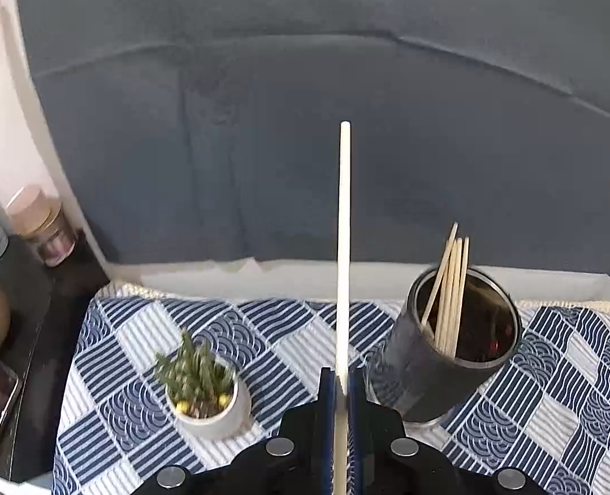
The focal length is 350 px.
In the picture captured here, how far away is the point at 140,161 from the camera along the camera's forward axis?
0.362 m

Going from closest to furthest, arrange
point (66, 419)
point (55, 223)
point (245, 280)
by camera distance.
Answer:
point (66, 419)
point (55, 223)
point (245, 280)

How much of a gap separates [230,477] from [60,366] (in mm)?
438

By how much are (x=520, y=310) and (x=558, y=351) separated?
0.092 metres

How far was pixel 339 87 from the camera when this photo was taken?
0.306m

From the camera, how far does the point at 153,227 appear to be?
0.440 meters

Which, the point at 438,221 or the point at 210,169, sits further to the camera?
the point at 438,221

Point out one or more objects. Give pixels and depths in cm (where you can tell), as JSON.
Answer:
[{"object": "pale wooden chopstick", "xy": [342, 241]}, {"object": "white pot", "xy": [204, 394], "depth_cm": 28.2}, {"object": "dark cylindrical holder", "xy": [443, 360], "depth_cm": 23.6}, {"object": "grey backdrop", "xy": [395, 123], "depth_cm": 33.2}]

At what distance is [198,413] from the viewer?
282 mm

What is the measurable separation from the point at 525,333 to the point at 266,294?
40.2cm

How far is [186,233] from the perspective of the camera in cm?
44.9

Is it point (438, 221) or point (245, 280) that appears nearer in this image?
point (438, 221)

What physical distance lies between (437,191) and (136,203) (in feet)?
1.226

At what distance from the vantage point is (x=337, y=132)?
34.3 centimetres

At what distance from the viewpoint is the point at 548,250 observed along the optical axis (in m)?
0.469

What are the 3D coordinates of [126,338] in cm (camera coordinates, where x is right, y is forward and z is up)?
(-23.6, 40.0, -11.0)

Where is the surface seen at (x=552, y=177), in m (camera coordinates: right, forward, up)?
(0.314, 0.363, 0.103)

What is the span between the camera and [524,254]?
0.478 metres
